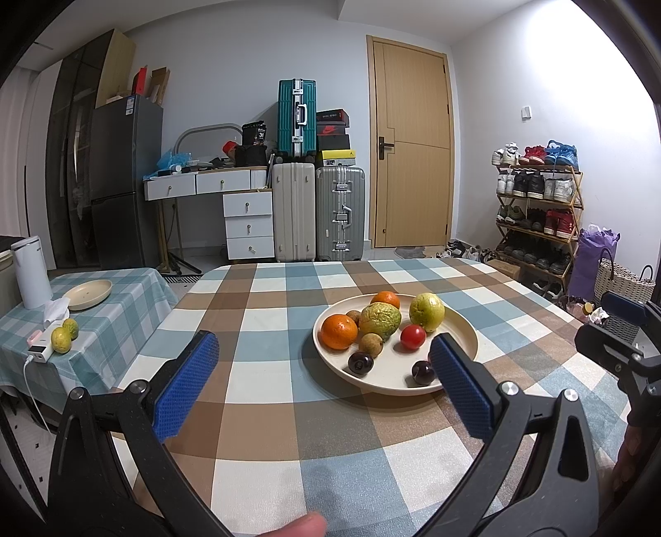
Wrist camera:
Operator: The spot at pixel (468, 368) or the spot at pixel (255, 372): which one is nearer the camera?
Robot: The spot at pixel (468, 368) sits closer.
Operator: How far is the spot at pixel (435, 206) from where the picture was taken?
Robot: Somewhere near 2.44 metres.
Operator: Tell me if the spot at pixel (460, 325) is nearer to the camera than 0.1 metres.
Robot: no
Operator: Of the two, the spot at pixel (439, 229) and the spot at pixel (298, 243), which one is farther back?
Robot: The spot at pixel (439, 229).
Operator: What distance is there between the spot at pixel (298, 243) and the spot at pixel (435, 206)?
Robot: About 1.55 metres apart.
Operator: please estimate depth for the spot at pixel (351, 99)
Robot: Somewhere near 1.99 metres.
